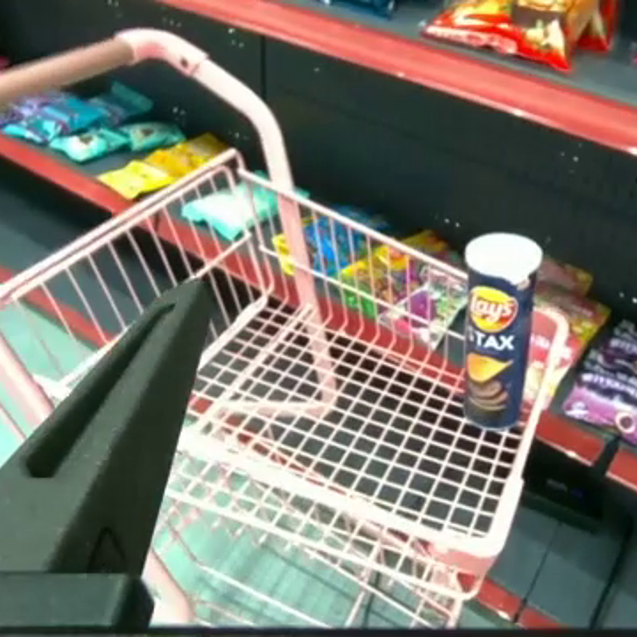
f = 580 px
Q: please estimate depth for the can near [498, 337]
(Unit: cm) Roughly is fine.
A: 55 centimeters
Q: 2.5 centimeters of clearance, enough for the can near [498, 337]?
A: no
